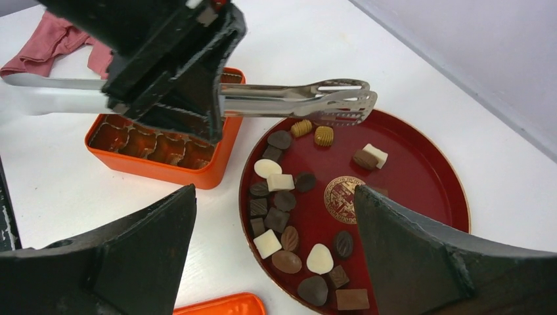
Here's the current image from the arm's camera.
Should the jaws be shifted right to match up with the chocolate seen at (312,288)? Yes or no? -> yes
how far the plate seen at (416,178) from gripper fingers
Report lengths in centimeters. -> 33.3
How far must the arm move sideways so the gripper is aligned with the orange compartmented box seen at (167,157) in centimeters? Positive means right. -> -15.5
how far do the fingers have to go forward to get to the chocolate seen at (312,288)
Report lengths in centimeters. -> 0.8
